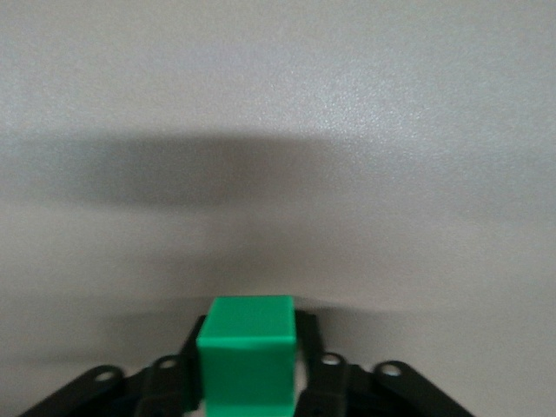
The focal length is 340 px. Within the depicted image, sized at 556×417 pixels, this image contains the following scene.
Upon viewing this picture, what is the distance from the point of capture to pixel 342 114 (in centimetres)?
13.7

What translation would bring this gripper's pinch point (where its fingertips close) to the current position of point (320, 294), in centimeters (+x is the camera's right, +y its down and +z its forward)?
(2.9, -2.1, -1.2)

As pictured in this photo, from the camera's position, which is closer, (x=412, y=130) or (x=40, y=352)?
(x=412, y=130)

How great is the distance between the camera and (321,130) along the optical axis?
138 millimetres

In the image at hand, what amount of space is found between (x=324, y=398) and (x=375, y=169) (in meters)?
0.09

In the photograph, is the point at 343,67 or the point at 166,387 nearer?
the point at 166,387

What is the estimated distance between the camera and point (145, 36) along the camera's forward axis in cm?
13.1

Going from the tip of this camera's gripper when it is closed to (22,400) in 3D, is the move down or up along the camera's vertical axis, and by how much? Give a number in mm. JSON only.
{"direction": "down", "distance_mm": 34}

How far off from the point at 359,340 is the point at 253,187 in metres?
0.09

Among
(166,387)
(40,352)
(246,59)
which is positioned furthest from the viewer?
(40,352)

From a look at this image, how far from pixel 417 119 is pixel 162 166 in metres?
0.11

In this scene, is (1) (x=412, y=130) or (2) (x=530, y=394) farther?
(2) (x=530, y=394)

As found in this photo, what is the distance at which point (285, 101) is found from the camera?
0.14 meters

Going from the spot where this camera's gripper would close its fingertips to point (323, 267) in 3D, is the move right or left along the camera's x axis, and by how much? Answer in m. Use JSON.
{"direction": "right", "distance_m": 0.030}

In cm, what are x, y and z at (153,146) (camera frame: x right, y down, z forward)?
(-5.3, -2.6, 14.0)

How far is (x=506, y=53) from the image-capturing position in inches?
5.21

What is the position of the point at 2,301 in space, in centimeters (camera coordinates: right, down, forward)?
(-12.8, 4.2, 15.3)

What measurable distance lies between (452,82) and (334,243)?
0.08 m

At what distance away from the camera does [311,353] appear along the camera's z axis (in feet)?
0.41

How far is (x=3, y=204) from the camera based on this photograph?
0.14 metres

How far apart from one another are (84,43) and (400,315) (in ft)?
0.58

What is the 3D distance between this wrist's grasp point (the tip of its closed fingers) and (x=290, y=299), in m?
0.03

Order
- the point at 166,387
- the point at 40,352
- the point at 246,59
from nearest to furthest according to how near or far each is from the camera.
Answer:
the point at 166,387 → the point at 246,59 → the point at 40,352

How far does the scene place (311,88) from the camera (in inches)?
5.32

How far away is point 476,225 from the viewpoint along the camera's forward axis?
14.6 centimetres

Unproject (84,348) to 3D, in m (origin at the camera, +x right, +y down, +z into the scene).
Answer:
(-0.093, 0.066, 0.158)

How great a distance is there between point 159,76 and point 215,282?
0.296 feet
